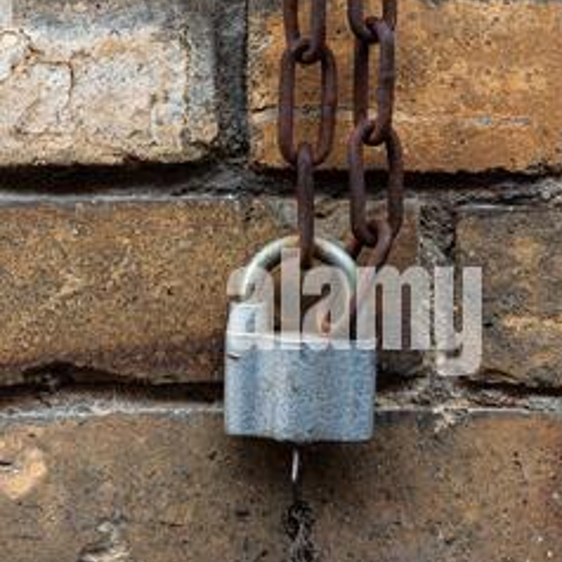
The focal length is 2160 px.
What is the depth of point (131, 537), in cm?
81.7
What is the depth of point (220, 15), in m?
0.813
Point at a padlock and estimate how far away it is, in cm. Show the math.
Position in the image: (296, 367)
Opposite edges: (265, 246), (315, 442)
Size in pixels = √((315 − 265)² + (442 − 246)²) = 202 px
Real size ≈ 7.2 cm
Depth = focal length × real size / size in pixels = 2160 × 7.2 / 202 = 77.0 cm
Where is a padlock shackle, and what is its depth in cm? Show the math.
Position in the image: (277, 256)
Opposite edges: (244, 270), (350, 256)
Size in pixels = √((350 − 244)² + (270 − 256)²) = 107 px
Real size ≈ 3.9 cm
Depth = focal length × real size / size in pixels = 2160 × 3.9 / 107 = 78.7 cm
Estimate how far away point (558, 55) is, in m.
0.817
